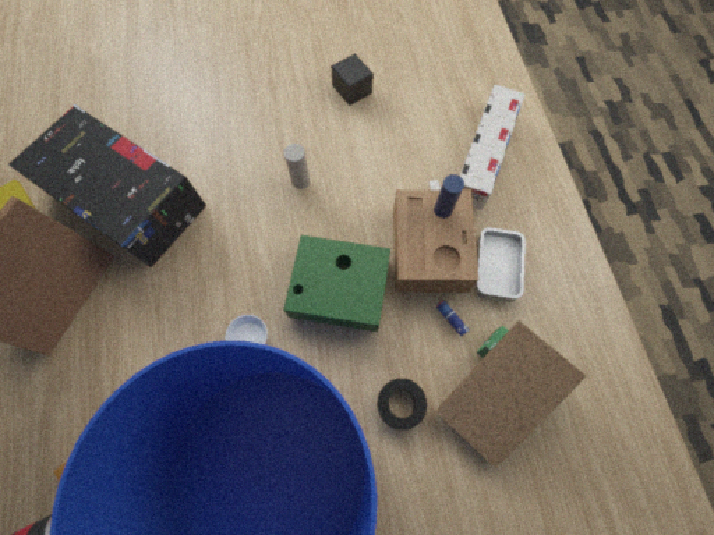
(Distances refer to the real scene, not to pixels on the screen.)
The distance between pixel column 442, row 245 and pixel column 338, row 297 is 0.147 m.
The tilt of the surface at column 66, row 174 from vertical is 90 degrees.
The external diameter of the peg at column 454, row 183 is 0.025 m.
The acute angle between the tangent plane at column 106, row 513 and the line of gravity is 0 degrees.
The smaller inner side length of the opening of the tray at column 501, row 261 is 0.052 m.
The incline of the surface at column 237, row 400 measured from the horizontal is 0 degrees.
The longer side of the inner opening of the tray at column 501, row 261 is 0.088 m.
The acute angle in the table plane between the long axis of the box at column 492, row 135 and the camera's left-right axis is 68 degrees.
